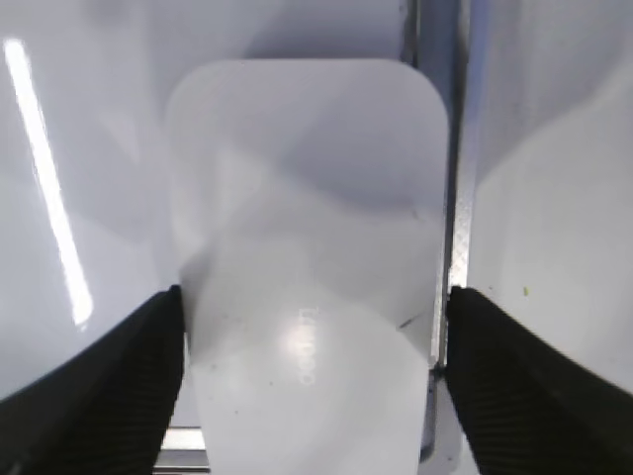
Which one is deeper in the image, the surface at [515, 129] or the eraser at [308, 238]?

surface at [515, 129]

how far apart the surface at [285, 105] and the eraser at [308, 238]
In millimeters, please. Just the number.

31

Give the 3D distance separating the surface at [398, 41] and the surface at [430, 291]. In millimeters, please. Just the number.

63

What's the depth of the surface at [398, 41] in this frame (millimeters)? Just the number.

123

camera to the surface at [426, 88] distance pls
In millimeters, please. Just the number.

105

